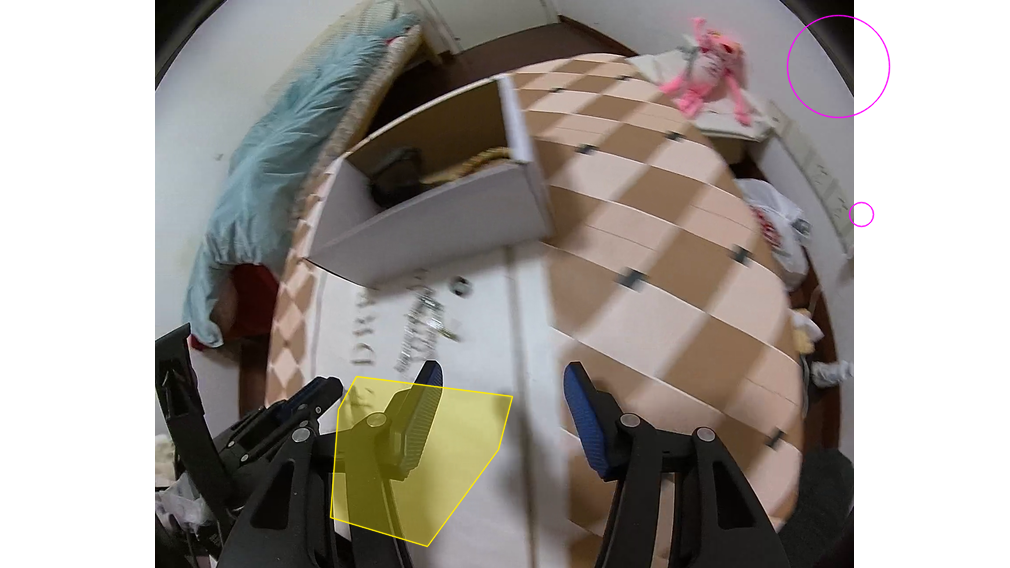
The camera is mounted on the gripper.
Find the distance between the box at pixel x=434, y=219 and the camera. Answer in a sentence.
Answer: The picture puts the box at pixel x=434, y=219 at a depth of 6.1 in.
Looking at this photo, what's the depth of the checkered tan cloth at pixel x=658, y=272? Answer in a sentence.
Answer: Seen from the camera, the checkered tan cloth at pixel x=658, y=272 lies at a depth of 5.7 in.
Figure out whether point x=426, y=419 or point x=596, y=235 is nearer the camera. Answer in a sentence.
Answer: Of point x=596, y=235 and point x=426, y=419, nearest the camera position is point x=426, y=419.
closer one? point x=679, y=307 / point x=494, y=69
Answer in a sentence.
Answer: In the comparison between point x=679, y=307 and point x=494, y=69, the closer to the camera is point x=679, y=307.
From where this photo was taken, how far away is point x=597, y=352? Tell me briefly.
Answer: The depth of point x=597, y=352 is 5.6 in.
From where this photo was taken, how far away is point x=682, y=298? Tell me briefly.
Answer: The range from the camera to point x=682, y=298 is 5.3 in.
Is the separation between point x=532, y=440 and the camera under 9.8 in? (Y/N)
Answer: Y
